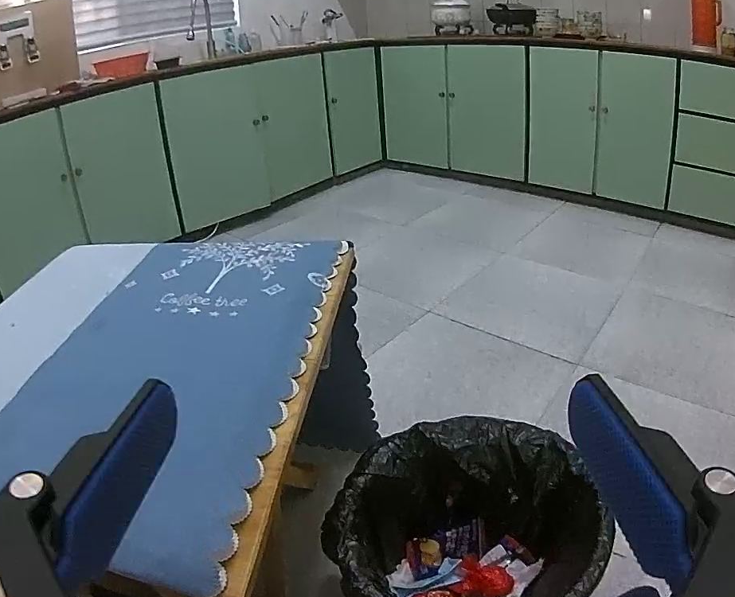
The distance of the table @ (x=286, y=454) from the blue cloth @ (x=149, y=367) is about twenty-one centimetres.
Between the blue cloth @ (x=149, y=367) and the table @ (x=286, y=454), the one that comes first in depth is the table.
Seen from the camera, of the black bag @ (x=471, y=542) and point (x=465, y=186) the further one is point (x=465, y=186).
